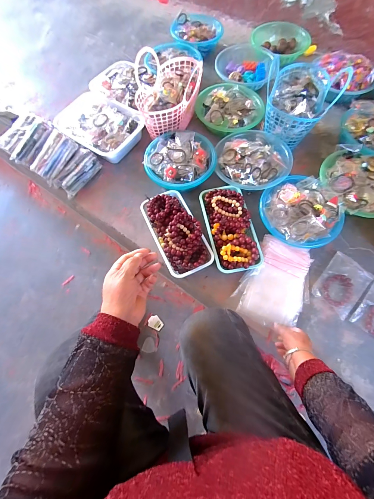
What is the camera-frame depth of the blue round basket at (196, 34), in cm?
100.3
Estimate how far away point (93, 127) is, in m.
0.774
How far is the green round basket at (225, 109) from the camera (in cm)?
82.1
